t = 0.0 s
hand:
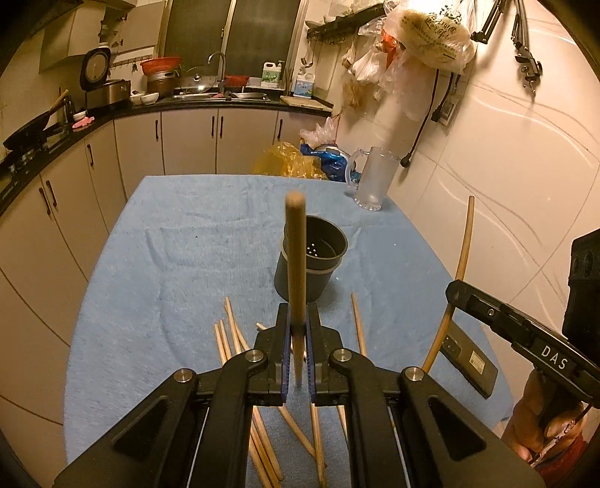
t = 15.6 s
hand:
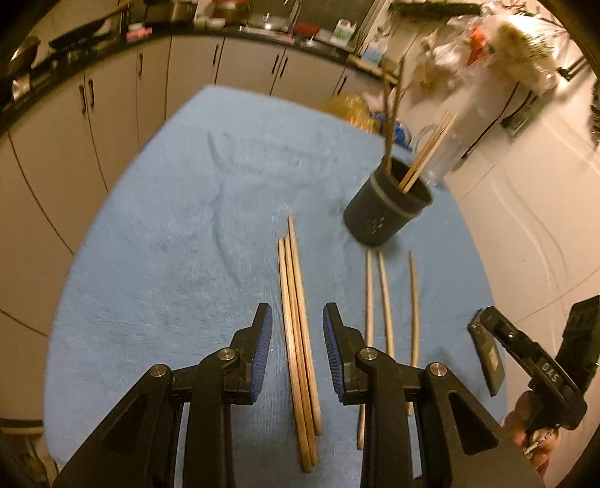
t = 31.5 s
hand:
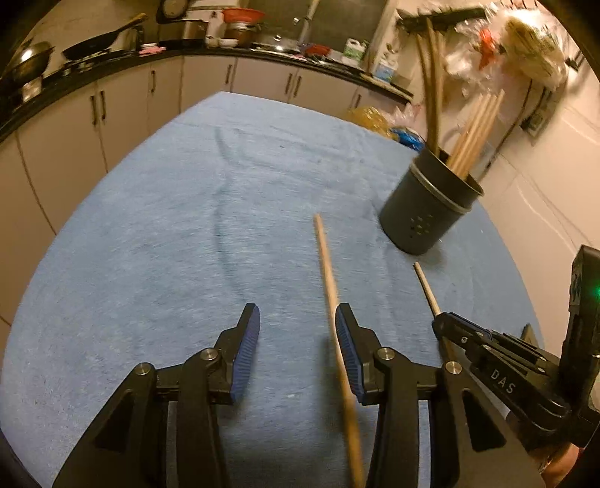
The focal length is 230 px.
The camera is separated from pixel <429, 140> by 6.9 in.
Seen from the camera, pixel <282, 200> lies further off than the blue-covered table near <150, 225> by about 2.5 in.
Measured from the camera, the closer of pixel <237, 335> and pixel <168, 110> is pixel <237, 335>.
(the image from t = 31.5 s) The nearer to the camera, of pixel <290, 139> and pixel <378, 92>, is pixel <290, 139>.
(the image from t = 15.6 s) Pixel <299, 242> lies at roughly 10.6 in from the camera.
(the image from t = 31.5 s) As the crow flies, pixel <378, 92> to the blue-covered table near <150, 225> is 56.2 in.
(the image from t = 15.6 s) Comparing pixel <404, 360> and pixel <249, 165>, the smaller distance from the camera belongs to pixel <404, 360>.
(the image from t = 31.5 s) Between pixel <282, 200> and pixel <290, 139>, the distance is 6.0 in.
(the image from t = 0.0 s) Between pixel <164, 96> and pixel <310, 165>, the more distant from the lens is pixel <164, 96>.
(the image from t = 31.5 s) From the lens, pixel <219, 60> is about 37.4 in away.
